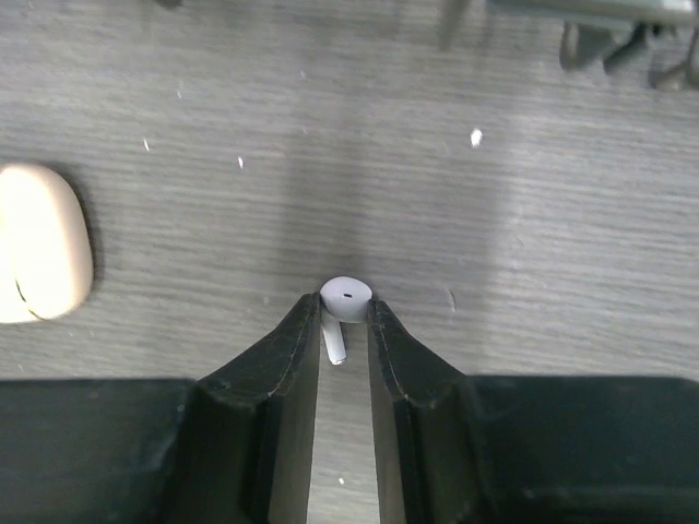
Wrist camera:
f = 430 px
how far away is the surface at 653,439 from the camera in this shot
The surface at 653,439 sits about 3.1 centimeters away.
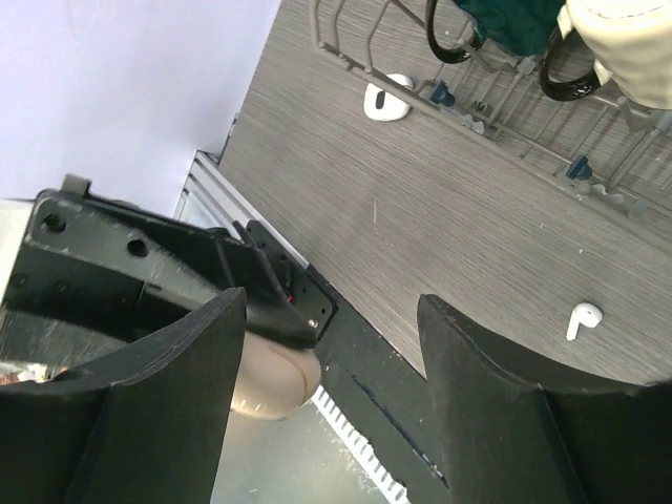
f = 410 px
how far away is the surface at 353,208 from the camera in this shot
The surface at 353,208 sits about 45.8 centimeters away.
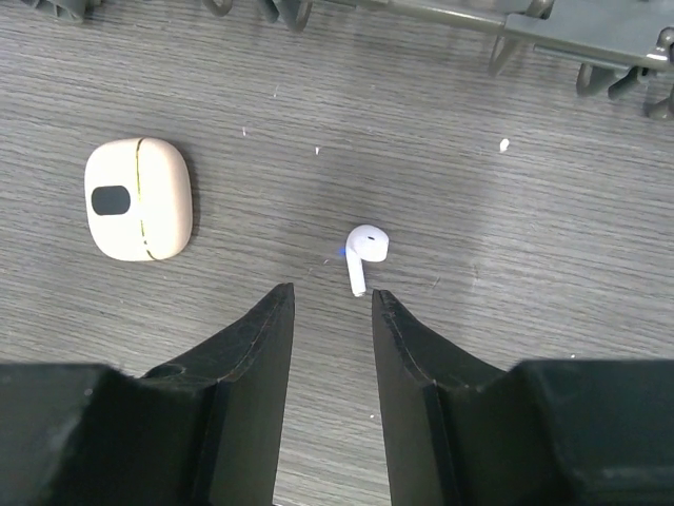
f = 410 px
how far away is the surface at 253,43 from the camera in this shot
The surface at 253,43 sits about 18.2 centimeters away.
